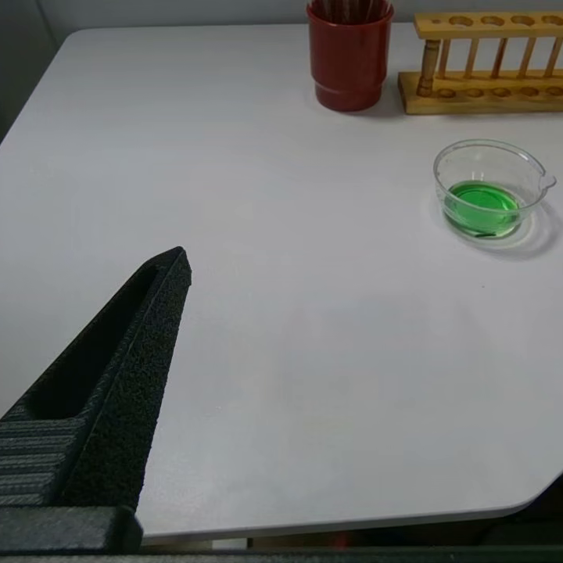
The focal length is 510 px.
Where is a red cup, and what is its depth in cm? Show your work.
Position in the image: (350, 50)
Edge pixels: (310, 56), (387, 56)
Size in the image = 387 - 310 = 77 px
Physical size ≈ 7.4 cm
Distance from the camera = focal length × physical size / size in the image = 510 × 7.4 / 77 = 49.0 cm
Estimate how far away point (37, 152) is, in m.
0.459
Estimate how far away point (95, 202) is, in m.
0.416
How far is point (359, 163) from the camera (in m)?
0.450
